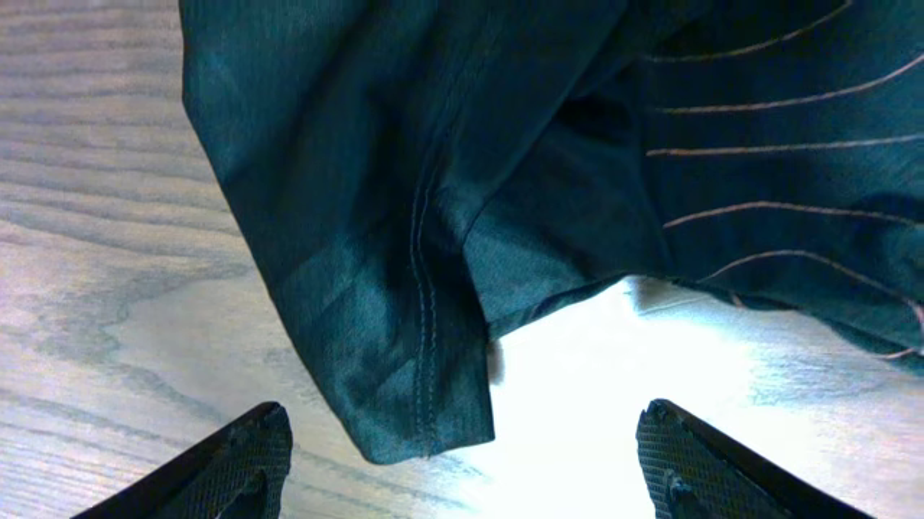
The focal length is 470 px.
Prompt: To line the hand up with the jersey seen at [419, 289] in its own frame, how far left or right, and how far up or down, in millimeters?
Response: Move 9 mm left and 24 mm up.

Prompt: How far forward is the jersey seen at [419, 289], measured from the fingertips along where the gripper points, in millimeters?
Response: Estimated 14 mm.

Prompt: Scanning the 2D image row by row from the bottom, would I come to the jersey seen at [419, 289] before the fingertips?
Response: No.

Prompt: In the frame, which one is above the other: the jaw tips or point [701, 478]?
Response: In the frame, the jaw tips are above point [701, 478].

